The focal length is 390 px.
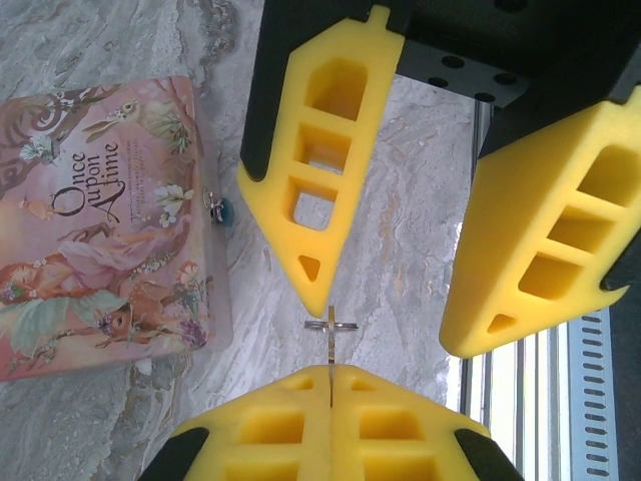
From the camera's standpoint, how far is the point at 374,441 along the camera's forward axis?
0.06 metres

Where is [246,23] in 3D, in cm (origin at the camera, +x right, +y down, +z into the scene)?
(-9.6, -26.6, 47.8)

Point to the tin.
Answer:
(100, 230)

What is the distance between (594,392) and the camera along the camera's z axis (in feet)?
1.16

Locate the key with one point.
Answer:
(331, 346)

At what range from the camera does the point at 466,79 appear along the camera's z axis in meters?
0.11

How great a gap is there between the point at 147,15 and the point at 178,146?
26.8 cm

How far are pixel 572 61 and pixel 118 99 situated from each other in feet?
1.19

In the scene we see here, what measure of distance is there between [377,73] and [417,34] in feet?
0.13

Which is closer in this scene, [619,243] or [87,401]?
[619,243]

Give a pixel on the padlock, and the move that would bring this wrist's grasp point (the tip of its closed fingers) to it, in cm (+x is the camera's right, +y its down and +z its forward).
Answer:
[220, 208], offset (-9.6, -6.4, 26.3)

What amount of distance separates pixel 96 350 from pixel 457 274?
27.8 cm

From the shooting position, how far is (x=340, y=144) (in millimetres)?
83

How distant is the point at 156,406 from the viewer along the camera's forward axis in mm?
354

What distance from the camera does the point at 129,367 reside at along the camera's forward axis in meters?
0.36

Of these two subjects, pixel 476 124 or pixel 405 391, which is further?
pixel 476 124

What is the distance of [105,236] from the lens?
1.022 ft

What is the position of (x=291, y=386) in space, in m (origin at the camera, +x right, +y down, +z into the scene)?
(-0.007, 0.029, 0.079)

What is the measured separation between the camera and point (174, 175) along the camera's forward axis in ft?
1.07

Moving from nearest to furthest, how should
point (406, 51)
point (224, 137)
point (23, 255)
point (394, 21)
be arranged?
point (394, 21), point (406, 51), point (23, 255), point (224, 137)
